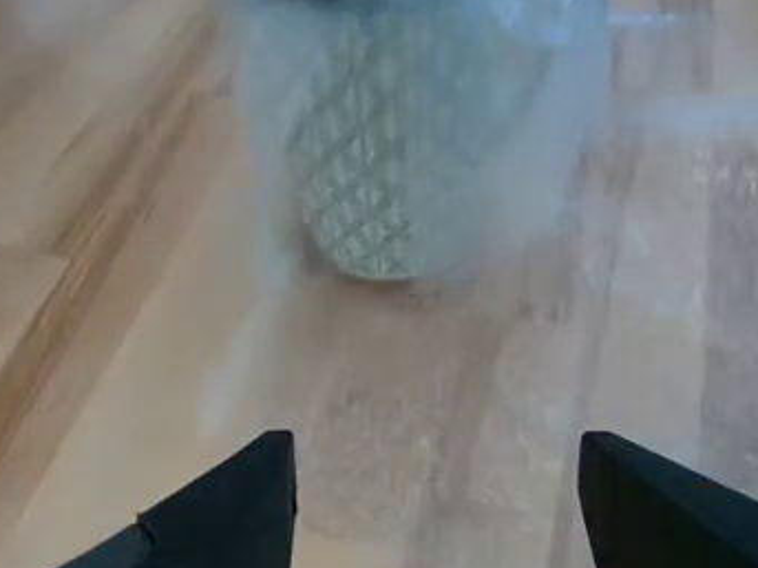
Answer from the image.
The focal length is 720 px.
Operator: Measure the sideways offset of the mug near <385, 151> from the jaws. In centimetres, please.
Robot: left 0.8 centimetres
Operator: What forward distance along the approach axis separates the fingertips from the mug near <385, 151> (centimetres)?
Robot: 14.9 centimetres
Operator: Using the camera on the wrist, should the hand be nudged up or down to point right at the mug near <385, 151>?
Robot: up
